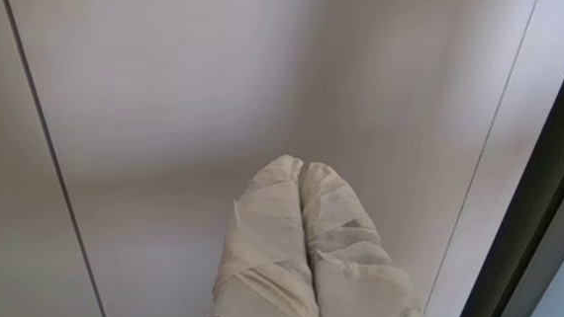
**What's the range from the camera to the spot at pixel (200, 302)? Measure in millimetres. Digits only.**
804

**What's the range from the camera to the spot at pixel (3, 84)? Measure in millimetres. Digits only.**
530

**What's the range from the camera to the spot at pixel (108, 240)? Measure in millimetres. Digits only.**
694

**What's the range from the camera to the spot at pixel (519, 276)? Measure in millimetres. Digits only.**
905

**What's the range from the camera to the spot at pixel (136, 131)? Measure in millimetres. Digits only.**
601

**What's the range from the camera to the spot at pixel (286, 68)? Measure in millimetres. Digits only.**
595

